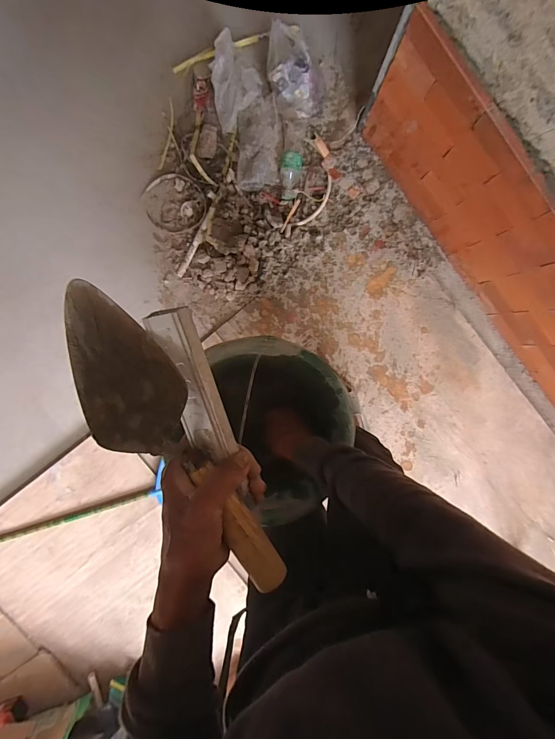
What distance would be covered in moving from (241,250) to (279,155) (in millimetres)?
307

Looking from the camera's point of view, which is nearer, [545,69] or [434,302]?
[545,69]

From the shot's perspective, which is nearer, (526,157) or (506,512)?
(526,157)

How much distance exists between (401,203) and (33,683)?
197.0 centimetres

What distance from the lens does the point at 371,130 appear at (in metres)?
0.99

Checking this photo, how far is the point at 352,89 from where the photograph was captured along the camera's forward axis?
103.4 cm

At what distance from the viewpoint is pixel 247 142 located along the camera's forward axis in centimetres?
100.7

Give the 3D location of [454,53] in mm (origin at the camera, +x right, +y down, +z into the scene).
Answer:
(326, -583, 646)

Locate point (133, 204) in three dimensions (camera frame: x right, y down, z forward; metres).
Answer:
(-0.453, -0.518, 1.100)

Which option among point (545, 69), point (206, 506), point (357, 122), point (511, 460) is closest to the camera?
point (206, 506)

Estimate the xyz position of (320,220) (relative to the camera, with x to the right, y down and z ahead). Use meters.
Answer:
(0.133, -0.458, 1.074)

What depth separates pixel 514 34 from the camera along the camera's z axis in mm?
562

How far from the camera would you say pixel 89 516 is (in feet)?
3.77

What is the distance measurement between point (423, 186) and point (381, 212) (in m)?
0.14

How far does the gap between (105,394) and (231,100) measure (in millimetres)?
1037

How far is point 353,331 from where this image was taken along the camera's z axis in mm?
1118

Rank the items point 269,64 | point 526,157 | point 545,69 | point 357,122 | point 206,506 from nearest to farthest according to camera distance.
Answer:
point 206,506, point 545,69, point 526,157, point 269,64, point 357,122

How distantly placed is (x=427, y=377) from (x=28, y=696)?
1.69 metres

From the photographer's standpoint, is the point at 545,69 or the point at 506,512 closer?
the point at 545,69

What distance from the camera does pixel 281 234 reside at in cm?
105.8

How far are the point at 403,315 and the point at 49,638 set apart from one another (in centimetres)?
158.3

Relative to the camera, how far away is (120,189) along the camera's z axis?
108.4 cm

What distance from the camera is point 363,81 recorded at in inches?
40.45
